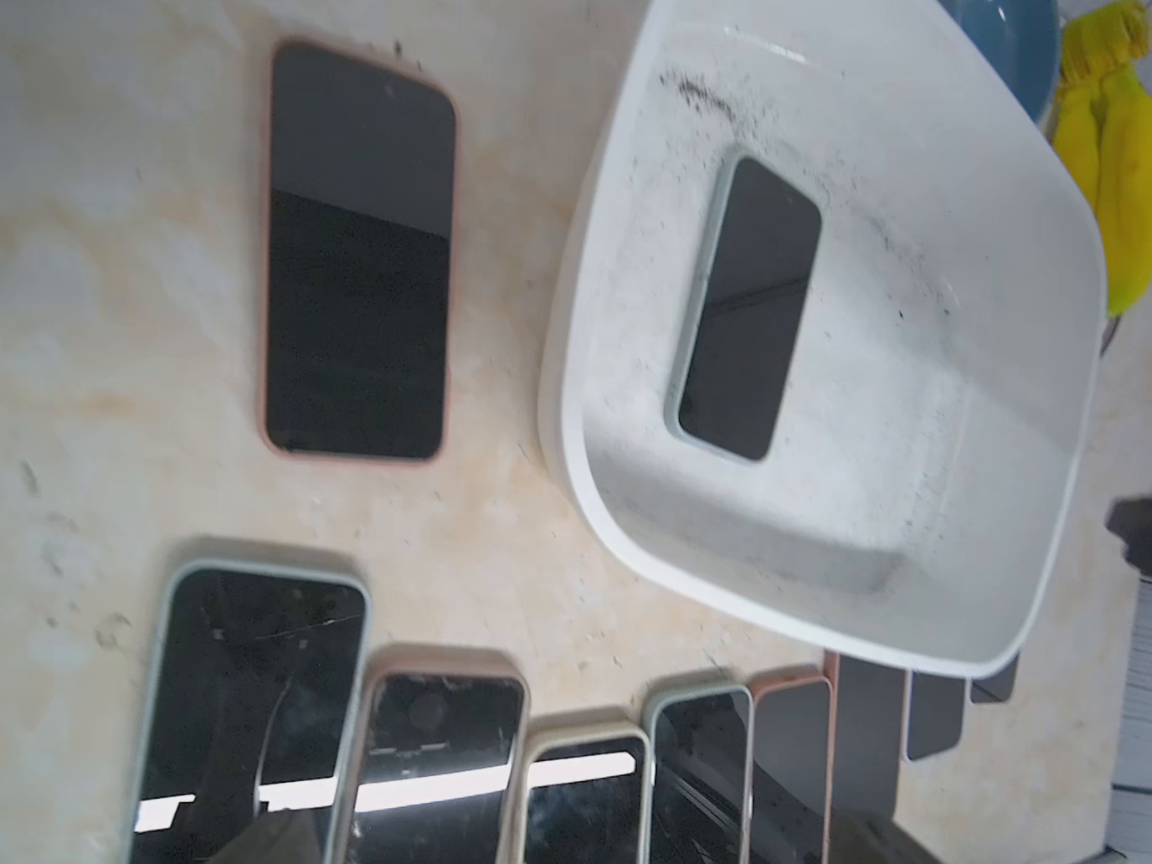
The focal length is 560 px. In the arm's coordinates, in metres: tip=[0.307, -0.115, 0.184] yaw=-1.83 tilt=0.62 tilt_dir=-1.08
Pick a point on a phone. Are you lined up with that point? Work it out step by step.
Phone: pixel (361, 126)
Where the gripper would land if lowered vertically: (376, 606)
Offset right in the image ≈ -0.001 m
Offset up in the image ≈ 0.185 m
Image right, in the arm's axes = (cos(yaw), sin(yaw)) = (cos(-1.83), sin(-1.83)) = (-0.256, -0.967)
Image up, in the arm's axes = (-sin(yaw), cos(yaw)) = (0.967, -0.256)
Move = offset right · image right + offset up · image up = -0.001 · (-0.256, -0.967) + 0.185 · (0.967, -0.256) = (0.179, -0.046) m
Goal = tip + move = (0.307, -0.115) + (0.179, -0.046) = (0.486, -0.161) m
Distance to move = √(0.179² + (-0.046)²) = 0.185 m
Lined up (within 0.02 m)? 0.185 ≥ 0.02, so no
